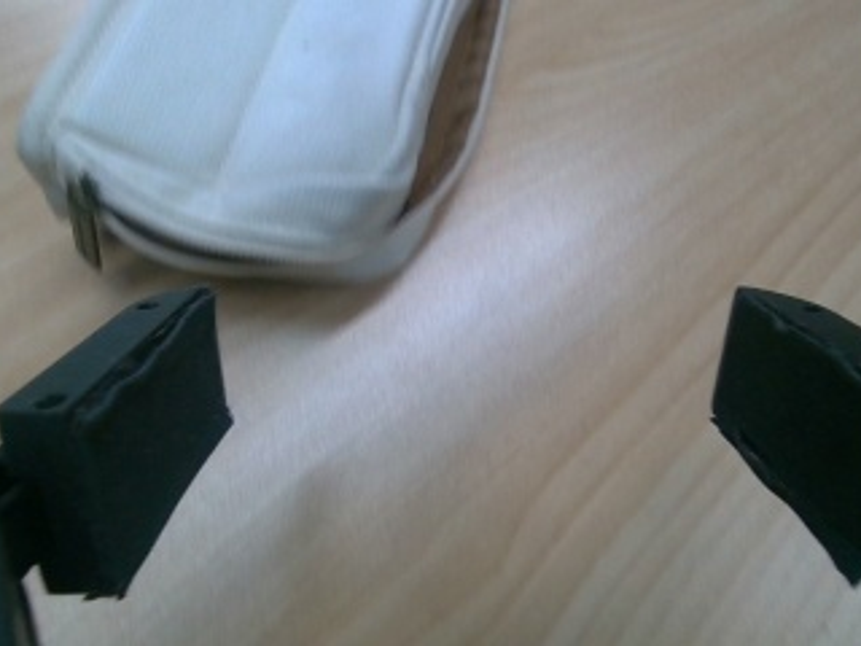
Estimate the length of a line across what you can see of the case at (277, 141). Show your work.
True size ≈ 12.9 cm
Edges: (17, 141), (474, 141)
Size in pixels = 474 - 17 = 457 px
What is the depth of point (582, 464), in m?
0.163
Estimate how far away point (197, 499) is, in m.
0.151
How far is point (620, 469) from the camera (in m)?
0.164
